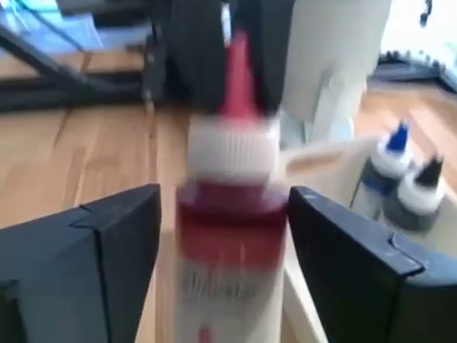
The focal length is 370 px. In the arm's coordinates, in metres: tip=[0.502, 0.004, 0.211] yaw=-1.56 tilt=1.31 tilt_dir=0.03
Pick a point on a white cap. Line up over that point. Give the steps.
White cap: at (230, 147)
Going straight down, the gripper lands at: (230, 200)
Error right in the picture ≈ 0.001 m
Error up in the picture ≈ 0.004 m
Picture right, in the arm's axes = (cos(yaw), sin(yaw)) = (cos(-1.56), sin(-1.56)) = (0.011, -1.000)
Picture up, in the arm's axes = (-sin(yaw), cos(yaw)) = (1.000, 0.011)
Move = error right × picture right + error up × picture up = 0.001 × (0.011, -1.000) + 0.004 × (1.000, 0.011) = (0.004, -0.001) m
Target = tip + move = (0.502, 0.004) + (0.004, -0.001) = (0.506, 0.003) m
Distance to move = √(0.004² + (-0.001)²) = 0.004 m
Lined up before the move (within 0.02 m)? 0.004 < 0.02, so yes
